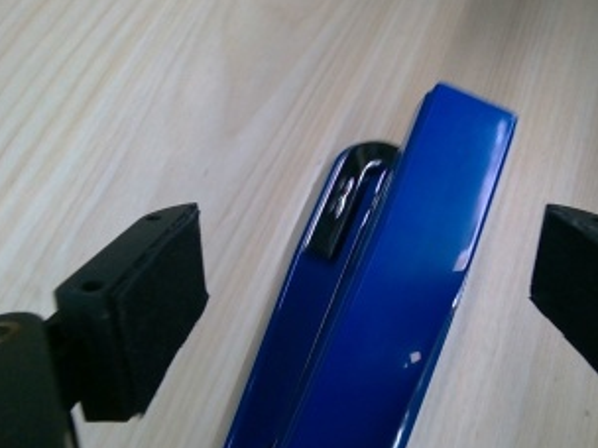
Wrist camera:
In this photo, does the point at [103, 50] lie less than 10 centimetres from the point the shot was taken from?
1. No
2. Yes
1
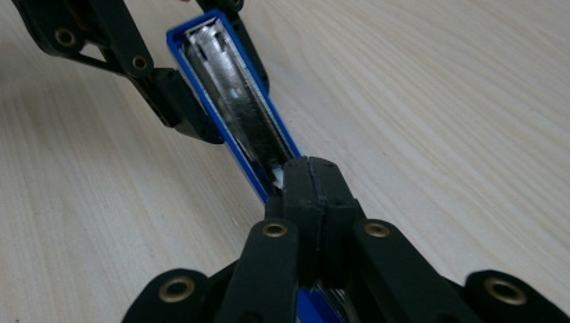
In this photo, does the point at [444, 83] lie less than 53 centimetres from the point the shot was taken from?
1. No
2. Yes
2
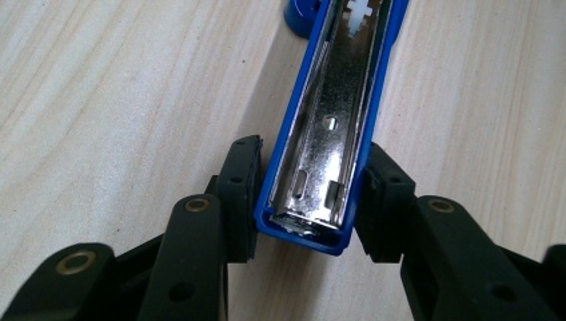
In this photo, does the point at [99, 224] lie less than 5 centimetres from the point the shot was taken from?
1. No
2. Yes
1
